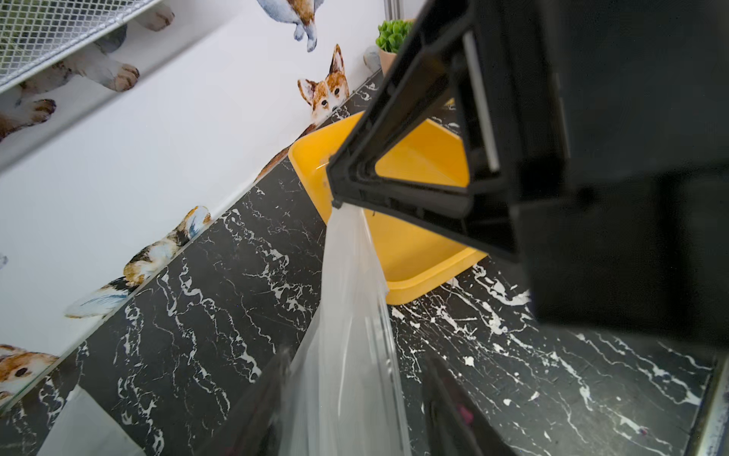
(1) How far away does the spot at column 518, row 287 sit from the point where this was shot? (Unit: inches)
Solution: 13.8 inches.
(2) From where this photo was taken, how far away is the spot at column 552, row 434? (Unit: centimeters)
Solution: 27.3 centimeters.
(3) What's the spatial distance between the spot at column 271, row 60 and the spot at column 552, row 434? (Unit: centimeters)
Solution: 68.1 centimeters.
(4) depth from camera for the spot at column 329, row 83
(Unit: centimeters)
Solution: 63.1 centimeters.
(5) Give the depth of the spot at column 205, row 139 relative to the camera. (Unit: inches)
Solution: 19.0 inches.
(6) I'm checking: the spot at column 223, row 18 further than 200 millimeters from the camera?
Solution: Yes.
